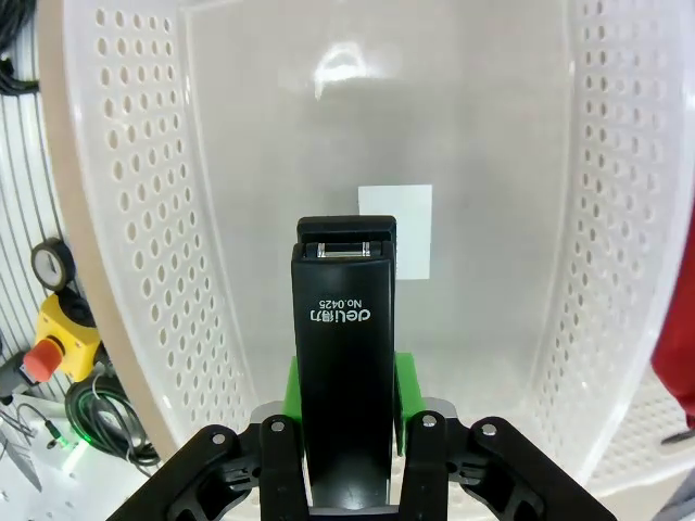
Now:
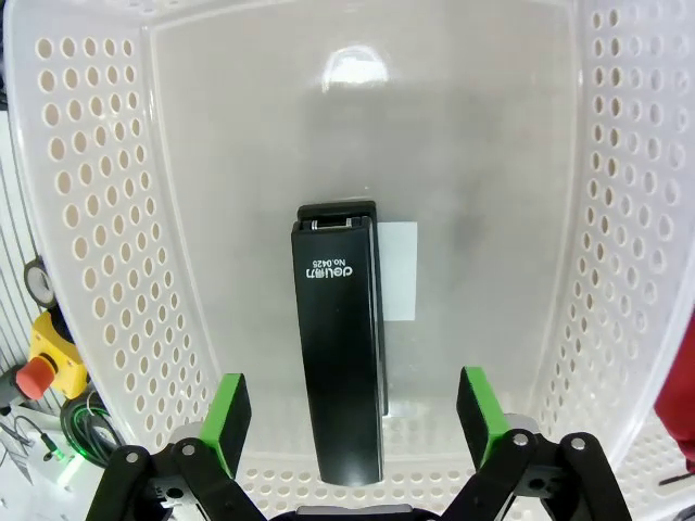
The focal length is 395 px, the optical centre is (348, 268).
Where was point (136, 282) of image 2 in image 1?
[176, 265]
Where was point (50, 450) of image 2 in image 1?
[54, 438]
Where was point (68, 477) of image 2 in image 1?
[73, 463]
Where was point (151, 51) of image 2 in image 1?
[188, 47]
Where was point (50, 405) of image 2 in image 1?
[53, 391]
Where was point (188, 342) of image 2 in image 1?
[217, 322]
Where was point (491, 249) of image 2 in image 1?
[497, 232]
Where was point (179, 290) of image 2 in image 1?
[211, 273]
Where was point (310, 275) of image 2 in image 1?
moved
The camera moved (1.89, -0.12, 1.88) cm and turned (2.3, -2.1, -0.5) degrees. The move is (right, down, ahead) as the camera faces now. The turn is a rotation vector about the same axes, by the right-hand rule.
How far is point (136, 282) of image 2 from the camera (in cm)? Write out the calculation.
In image 1: (176, 265)
Lens distortion: too large to triangulate
Estimated depth ~ 15.1 cm
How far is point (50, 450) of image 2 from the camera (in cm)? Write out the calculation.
In image 1: (54, 438)
Lens distortion: too large to triangulate
Estimated depth ~ 41.9 cm
